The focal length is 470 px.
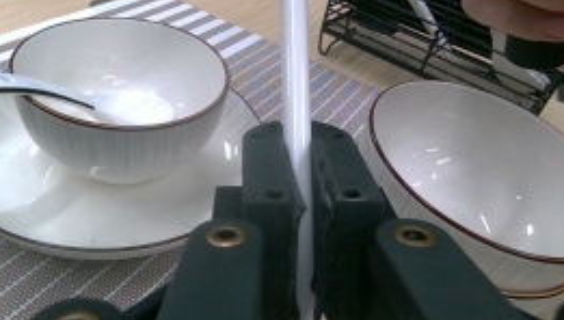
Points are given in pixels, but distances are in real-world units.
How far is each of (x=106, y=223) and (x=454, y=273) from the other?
218 mm

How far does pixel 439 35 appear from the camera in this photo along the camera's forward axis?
0.429m

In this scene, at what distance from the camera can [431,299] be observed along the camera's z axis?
61 millimetres

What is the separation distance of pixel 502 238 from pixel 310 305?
0.628 feet

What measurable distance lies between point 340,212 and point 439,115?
0.208 meters

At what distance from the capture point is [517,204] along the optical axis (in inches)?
10.06

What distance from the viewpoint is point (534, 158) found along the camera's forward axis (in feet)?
0.841

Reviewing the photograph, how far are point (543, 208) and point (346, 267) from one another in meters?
0.205

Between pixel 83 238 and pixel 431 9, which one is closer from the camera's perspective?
pixel 83 238

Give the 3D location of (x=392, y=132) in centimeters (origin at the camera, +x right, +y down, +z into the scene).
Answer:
(5.8, -1.5, 25.4)

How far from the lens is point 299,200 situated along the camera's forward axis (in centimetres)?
8.7

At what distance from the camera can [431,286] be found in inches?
2.48

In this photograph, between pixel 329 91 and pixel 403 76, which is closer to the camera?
pixel 329 91

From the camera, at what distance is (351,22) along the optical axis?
50.6 cm

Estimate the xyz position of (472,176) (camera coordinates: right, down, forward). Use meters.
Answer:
(0.105, 0.009, 0.268)

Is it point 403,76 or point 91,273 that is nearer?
point 91,273

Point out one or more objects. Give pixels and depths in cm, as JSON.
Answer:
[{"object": "spoon", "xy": [50, 94], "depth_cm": 21.3}, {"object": "saucer", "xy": [7, 197], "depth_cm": 24.5}]

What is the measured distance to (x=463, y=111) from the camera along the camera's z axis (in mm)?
267
